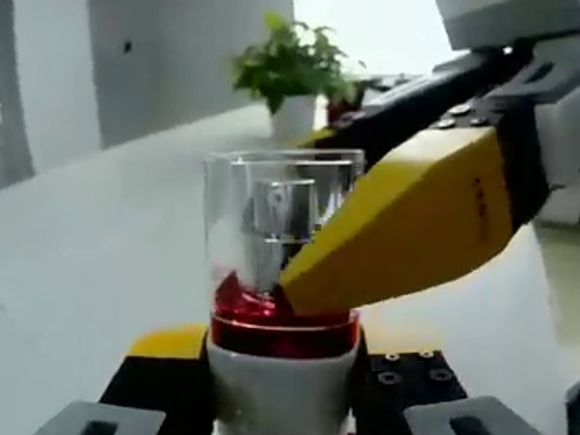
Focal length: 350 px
Work out how far the surface at (x=434, y=292) is from the surface at (x=180, y=287). [mm] Digits only.

281

Measure the surface at (x=371, y=28) to the surface at (x=91, y=379), straight line. [mm] Digits only.

2310

How far is the surface at (x=180, y=287) from me, looking through this camera in mm? Digits only.

383

